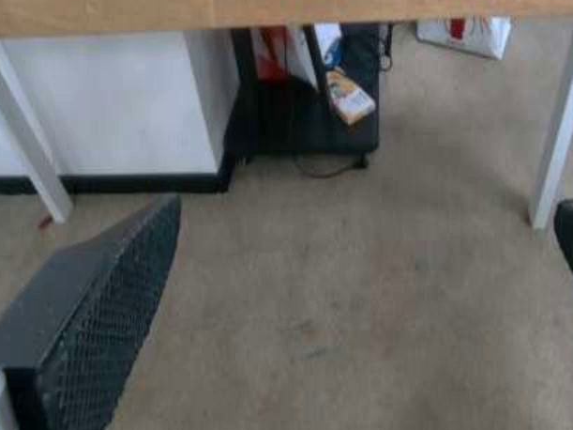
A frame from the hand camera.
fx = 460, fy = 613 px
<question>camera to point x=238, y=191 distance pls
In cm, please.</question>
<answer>About 122.1 cm.</answer>
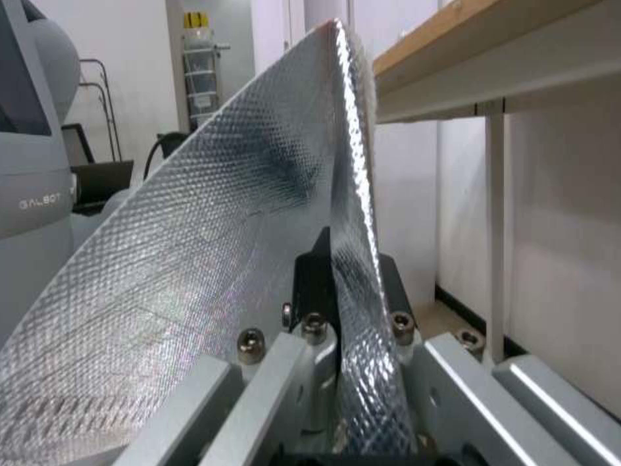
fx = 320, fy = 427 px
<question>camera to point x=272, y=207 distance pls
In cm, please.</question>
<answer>About 17.4 cm.</answer>
